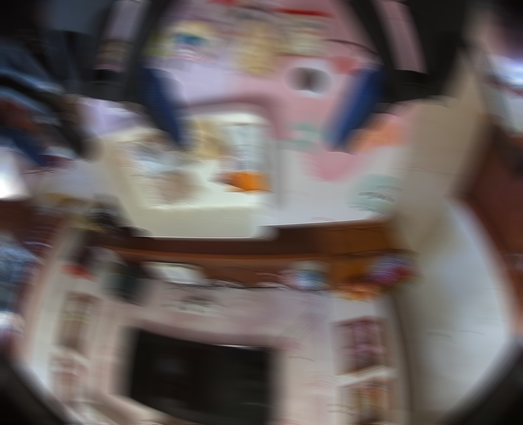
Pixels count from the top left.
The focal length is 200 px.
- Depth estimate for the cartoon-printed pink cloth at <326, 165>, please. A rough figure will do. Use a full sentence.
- The cartoon-printed pink cloth at <326, 165> has a depth from the camera of 15 inches.
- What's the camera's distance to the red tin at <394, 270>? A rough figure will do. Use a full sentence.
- The red tin at <394, 270> is at a depth of 35 inches.
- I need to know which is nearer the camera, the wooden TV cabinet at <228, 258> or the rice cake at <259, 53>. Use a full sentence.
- Comparing the wooden TV cabinet at <228, 258> with the rice cake at <259, 53>, the nearer to the camera is the rice cake.
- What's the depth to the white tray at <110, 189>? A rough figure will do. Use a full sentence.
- The white tray at <110, 189> is at a depth of 13 inches.
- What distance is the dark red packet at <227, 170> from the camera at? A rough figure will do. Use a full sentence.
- By my estimate, the dark red packet at <227, 170> is 15 inches from the camera.
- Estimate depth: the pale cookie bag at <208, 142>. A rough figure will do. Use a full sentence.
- Along the camera's viewing axis, the pale cookie bag at <208, 142> is 12 inches out.
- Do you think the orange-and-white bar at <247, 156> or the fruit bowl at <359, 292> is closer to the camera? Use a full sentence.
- In the depth comparison of the orange-and-white bar at <247, 156> and the fruit bowl at <359, 292>, the closer one is the orange-and-white bar.
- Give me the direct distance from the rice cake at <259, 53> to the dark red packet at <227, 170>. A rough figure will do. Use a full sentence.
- The actual distance between the rice cake at <259, 53> and the dark red packet at <227, 170> is close to 9 inches.
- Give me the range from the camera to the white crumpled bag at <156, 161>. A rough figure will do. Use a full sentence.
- The photo places the white crumpled bag at <156, 161> at a depth of 11 inches.
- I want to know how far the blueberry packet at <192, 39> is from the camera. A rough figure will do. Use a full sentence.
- The distance between the camera and the blueberry packet at <192, 39> comes out to 8 inches.
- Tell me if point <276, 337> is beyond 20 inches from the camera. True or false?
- true
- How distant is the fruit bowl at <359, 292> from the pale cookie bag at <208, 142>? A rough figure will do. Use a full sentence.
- The fruit bowl at <359, 292> lies at a distance from the pale cookie bag at <208, 142> of about 47 inches.
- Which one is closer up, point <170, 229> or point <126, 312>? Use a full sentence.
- Between point <126, 312> and point <170, 229>, the nearer to the camera turns out to be point <170, 229>.
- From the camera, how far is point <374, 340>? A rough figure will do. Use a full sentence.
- From the lens, point <374, 340> is about 38 inches away.
